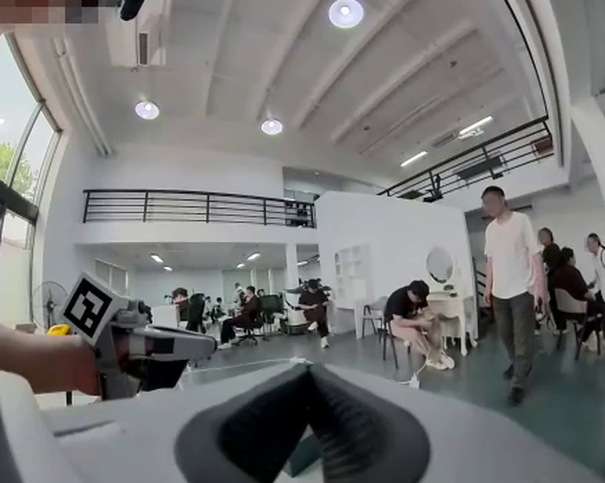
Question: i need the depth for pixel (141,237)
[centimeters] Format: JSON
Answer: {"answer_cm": 445.9}

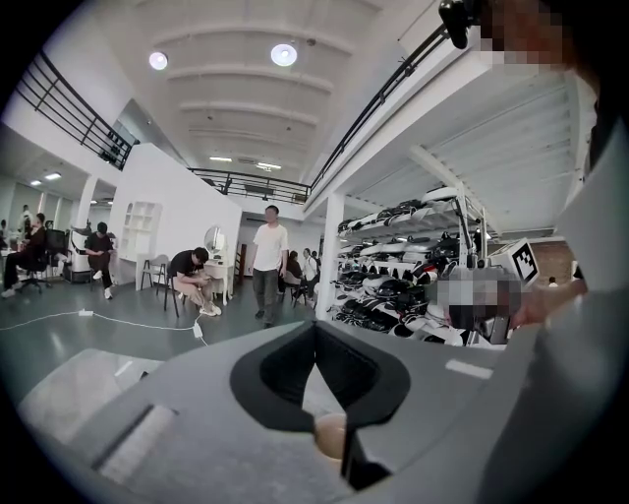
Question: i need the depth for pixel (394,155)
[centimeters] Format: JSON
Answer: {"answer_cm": 147.3}

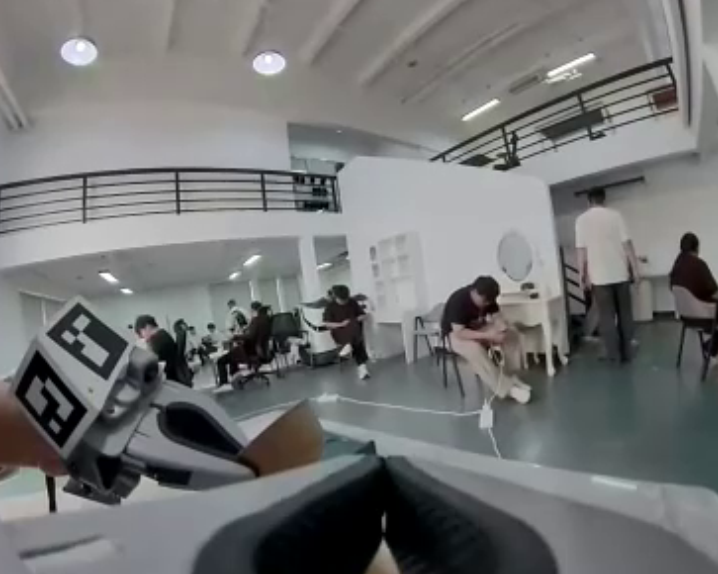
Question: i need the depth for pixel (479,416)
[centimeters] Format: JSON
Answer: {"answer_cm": 214.8}

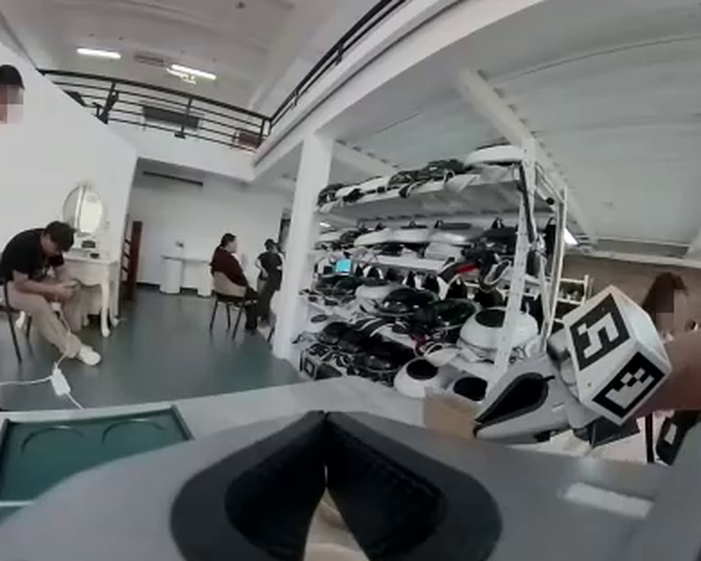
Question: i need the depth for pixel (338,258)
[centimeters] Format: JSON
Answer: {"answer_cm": 200.3}

